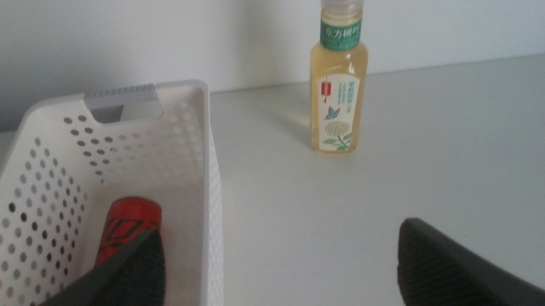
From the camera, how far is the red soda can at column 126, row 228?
approx. 15.4 in

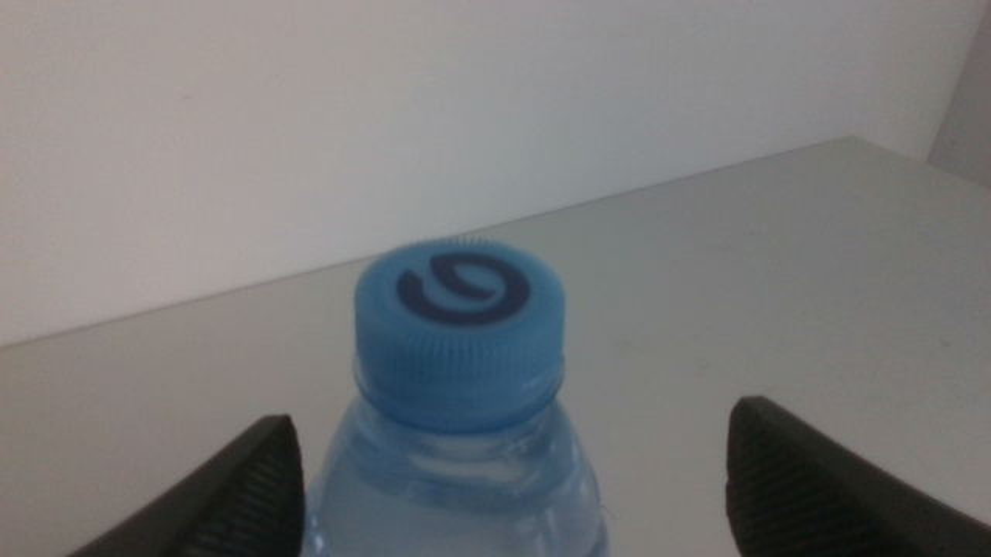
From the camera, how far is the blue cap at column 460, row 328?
approx. 14.5 in

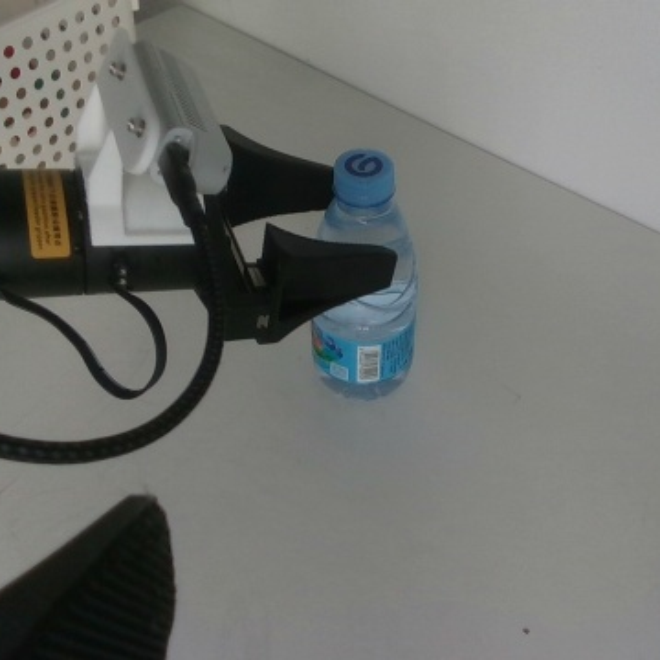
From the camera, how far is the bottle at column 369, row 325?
approx. 18.4 in

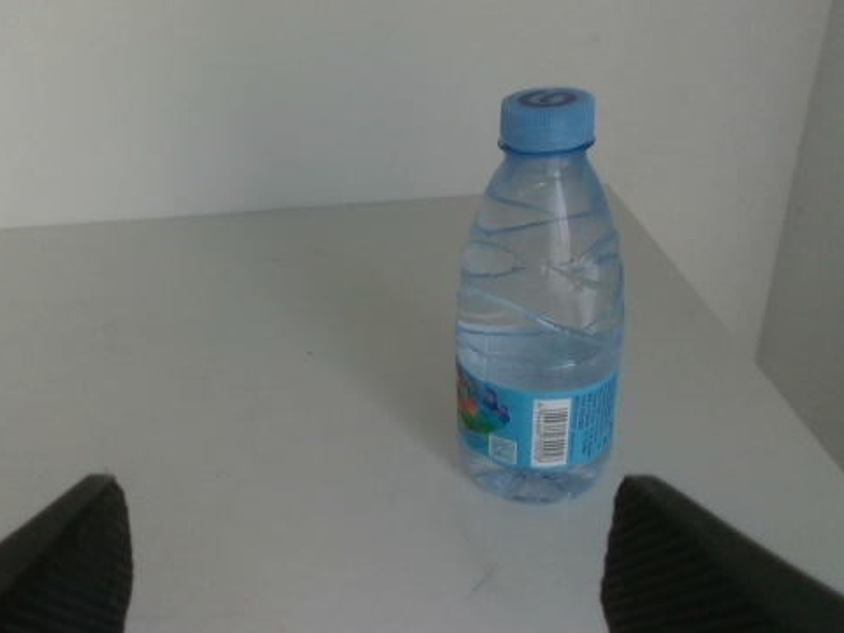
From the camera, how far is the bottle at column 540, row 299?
approx. 11.7 in

